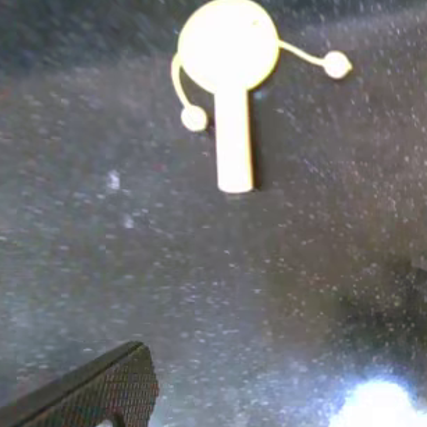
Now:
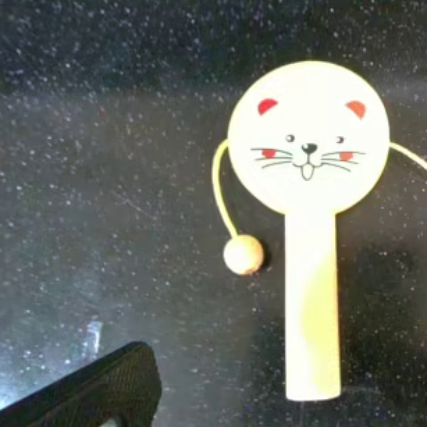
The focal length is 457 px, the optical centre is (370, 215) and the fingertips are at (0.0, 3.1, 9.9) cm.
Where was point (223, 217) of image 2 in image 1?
[179, 96]
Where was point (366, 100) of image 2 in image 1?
[259, 18]
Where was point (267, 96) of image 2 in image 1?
[198, 22]
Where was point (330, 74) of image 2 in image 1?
[236, 5]
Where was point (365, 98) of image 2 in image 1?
[258, 17]
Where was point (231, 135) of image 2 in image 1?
[179, 50]
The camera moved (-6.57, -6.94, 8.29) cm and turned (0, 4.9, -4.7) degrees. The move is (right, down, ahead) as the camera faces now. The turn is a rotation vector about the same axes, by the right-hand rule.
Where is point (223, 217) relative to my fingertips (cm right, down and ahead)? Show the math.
In image 1: (179, 96)
Lens distortion: small
Without the rotation = (179, 96) rotated by (0, -4.9, 4.7) degrees = (142, 74)
Disparity in y = 74 - 217 = -143 px
Pixels from centre = 74 - 215 = -141 px
Depth = (focal length * move down - pixels from centre * move ahead) / disparity = (457 * (-6.94) - (-141) * 8.29) / (-143) = (-3171.58 - (-1168.89)) / (-143) = -2002.69 / (-143) = 14.0 cm
Right of the camera = (x - centre x) * depth / focal length = (223 - 370) * 14.0 / 457 = -4.5 cm
Down from the camera = (y - centre y) * depth / focal length = (217 - 215) * 14.0 / 457 = 0.1 cm
Offset = (right, down, depth) - fingertips = (-4.5, 0.1, 14.0) - (0.0, 3.1, 9.9) = (-4.5, -3.0, 4.1) cm
Would closing now pinch that exact spot? no
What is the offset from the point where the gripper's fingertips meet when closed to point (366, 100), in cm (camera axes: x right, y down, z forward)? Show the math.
In image 1: (259, 18)
Lens distortion: small
Without the rotation = (259, 18) rotated by (0, -4.9, 4.7) degrees = (234, 3)
Disparity in x = 234 - 366 = -132 px
Pixels from centre = 234 - 370 = -136 px
Depth = (focal length * move right - pixels from centre * move ahead) / disparity = (457 * (-6.57) - (-136) * 8.29) / (-132) = (-3002.49 - (-1127.44)) / (-132) = -1875.05 / (-132) = 14.2 cm
Right of the camera = (x - centre x) * depth / focal length = (366 - 370) * 14.2 / 457 = -0.1 cm
Down from the camera = (y - centre y) * depth / focal length = (100 - 215) * 14.2 / 457 = -3.6 cm
Offset = (right, down, depth) - fingertips = (-0.1, -3.6, 14.2) - (0.0, 3.1, 9.9) = (-0.1, -6.7, 4.3) cm
Would closing now pinch that exact spot? no
